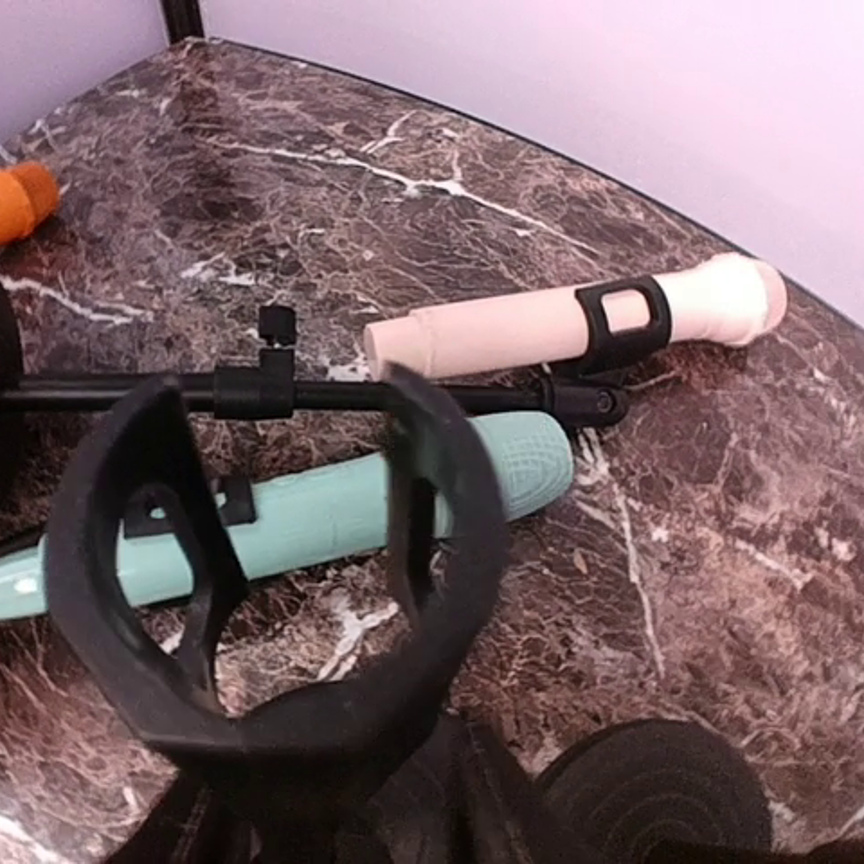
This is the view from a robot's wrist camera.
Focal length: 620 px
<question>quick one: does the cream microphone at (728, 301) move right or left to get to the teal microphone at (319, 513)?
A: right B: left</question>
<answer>B</answer>
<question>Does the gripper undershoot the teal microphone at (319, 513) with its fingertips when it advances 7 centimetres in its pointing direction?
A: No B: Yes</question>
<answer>B</answer>
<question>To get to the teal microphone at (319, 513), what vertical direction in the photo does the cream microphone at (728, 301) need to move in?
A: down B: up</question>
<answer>A</answer>
